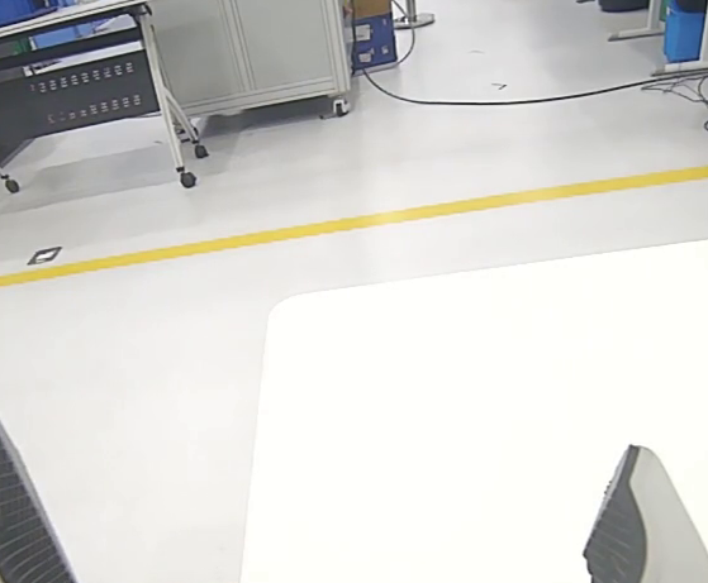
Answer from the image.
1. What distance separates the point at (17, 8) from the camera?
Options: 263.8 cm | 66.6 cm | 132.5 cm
263.8 cm
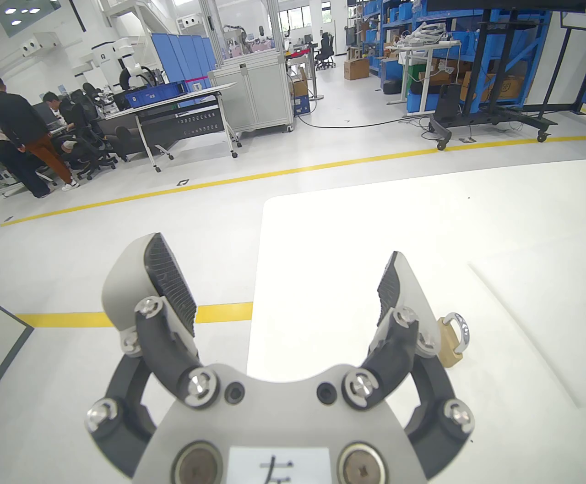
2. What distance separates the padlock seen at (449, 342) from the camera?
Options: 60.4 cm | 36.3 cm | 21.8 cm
21.8 cm
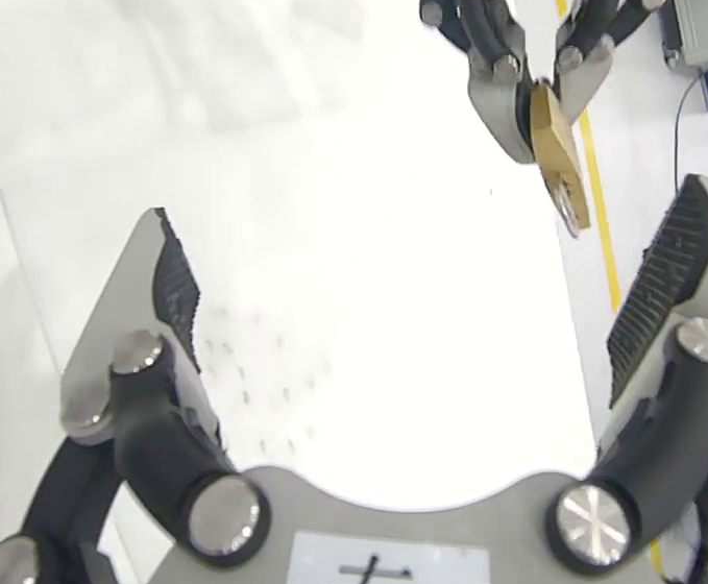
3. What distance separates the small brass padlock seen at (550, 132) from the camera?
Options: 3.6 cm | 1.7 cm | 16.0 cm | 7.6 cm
16.0 cm
